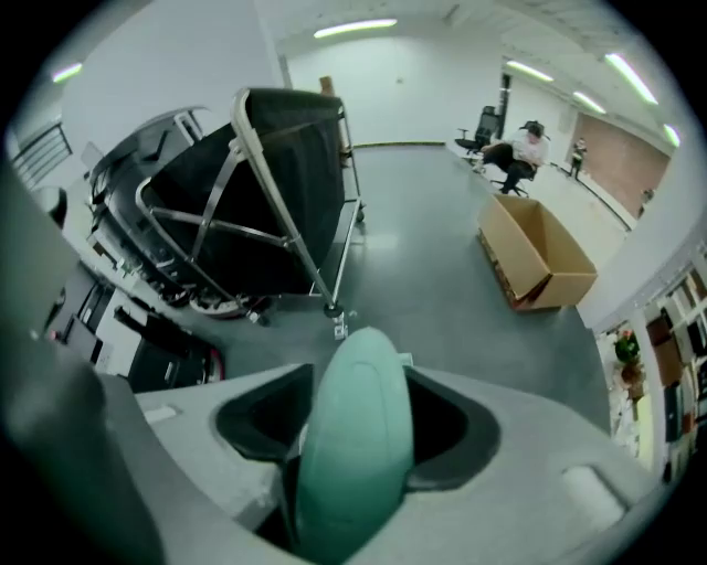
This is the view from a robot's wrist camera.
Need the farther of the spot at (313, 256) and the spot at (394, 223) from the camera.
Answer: The spot at (394, 223).
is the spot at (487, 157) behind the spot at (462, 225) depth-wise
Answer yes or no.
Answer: Yes.
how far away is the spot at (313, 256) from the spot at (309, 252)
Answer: 3.1 cm.
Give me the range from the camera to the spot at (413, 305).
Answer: 75.9 cm.
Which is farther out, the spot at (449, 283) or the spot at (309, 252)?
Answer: The spot at (449, 283).
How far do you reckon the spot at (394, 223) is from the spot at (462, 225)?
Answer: 49.4 cm.
